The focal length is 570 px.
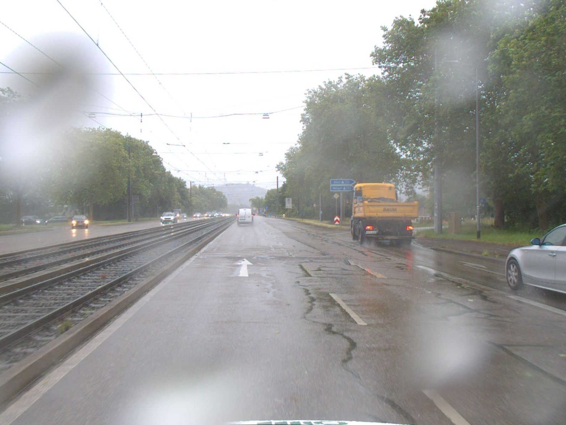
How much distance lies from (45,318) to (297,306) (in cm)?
407

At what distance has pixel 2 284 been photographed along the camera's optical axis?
13.4m

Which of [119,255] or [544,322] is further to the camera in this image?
[119,255]

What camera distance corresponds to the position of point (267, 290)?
36.5 ft

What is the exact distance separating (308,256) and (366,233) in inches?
283

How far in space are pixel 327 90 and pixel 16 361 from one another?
6322 cm

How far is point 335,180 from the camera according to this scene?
5755 centimetres

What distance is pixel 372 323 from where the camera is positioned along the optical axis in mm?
8048

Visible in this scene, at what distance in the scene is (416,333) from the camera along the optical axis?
24.5ft

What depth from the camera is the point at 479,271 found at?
15663mm

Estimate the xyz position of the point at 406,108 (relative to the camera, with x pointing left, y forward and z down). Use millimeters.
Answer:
(-9384, 43323, -7462)

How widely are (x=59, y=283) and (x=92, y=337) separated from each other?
7061 millimetres

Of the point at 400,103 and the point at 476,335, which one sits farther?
the point at 400,103

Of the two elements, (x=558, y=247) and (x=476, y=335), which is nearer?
(x=476, y=335)

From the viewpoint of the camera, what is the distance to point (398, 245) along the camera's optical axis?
26.5 metres

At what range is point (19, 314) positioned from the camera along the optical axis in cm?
965

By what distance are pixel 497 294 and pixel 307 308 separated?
13.7ft

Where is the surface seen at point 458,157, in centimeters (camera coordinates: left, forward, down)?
(-1101, 3607, -328)

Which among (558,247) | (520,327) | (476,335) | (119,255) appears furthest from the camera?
(119,255)

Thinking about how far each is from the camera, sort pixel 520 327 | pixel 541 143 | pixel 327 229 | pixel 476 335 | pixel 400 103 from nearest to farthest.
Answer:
pixel 476 335, pixel 520 327, pixel 541 143, pixel 400 103, pixel 327 229

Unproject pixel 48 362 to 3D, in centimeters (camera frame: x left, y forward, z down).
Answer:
(221, 537, 135)

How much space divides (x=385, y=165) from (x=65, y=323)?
60525 mm

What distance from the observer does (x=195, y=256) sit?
18.8m
